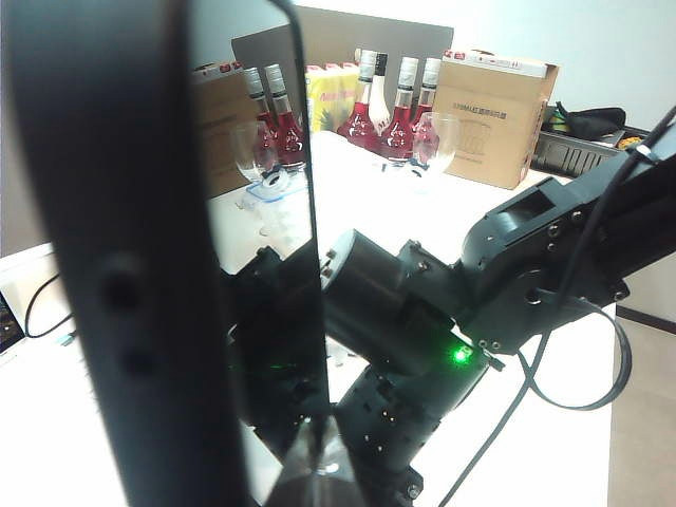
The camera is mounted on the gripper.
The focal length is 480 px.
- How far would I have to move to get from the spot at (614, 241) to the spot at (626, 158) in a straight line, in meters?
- 0.047m
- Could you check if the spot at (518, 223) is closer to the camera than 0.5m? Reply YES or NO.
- YES
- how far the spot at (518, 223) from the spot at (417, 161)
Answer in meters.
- 0.551m
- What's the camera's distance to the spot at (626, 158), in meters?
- 0.258m
